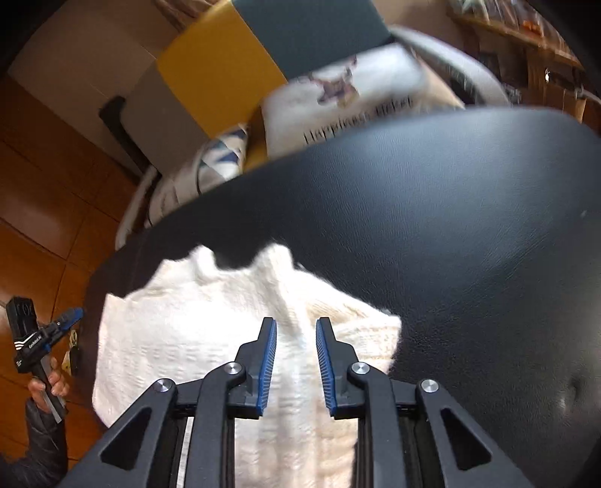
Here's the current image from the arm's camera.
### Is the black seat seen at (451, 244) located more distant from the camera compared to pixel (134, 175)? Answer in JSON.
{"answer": false}

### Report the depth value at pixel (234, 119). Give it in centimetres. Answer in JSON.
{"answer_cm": 71.0}

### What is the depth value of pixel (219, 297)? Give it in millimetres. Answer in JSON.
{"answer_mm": 207}

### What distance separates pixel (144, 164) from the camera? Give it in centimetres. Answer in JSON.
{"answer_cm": 94.2}

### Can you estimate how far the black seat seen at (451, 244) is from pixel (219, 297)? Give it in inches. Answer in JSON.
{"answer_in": 8.0}

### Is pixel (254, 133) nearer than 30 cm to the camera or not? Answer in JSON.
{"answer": false}

